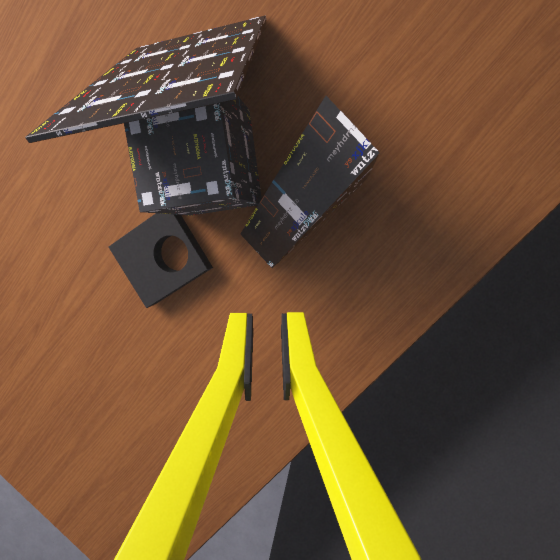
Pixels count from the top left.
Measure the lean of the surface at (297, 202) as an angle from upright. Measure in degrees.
45
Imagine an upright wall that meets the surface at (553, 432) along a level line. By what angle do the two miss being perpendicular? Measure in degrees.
90
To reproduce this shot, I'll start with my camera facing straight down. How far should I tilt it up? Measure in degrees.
13
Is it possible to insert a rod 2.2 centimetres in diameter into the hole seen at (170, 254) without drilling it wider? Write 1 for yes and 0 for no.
1
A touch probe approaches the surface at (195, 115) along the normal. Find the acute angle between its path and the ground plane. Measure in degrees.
90
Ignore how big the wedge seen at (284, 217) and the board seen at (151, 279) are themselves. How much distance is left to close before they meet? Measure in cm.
4.8
